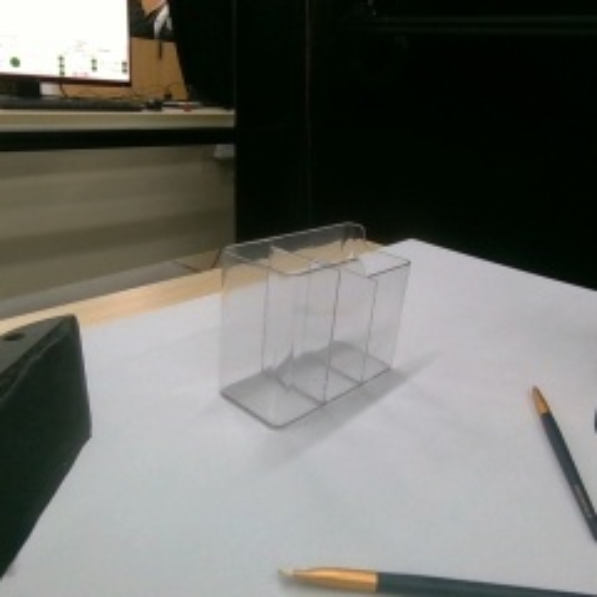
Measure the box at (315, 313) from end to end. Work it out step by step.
Actual size ≈ 12.9 cm
Edges: (315, 230), (315, 414)
Apparent size = 414 - 230 = 184 px
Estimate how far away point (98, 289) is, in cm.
167.7
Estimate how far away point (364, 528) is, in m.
0.261
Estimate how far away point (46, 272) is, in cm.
153.7
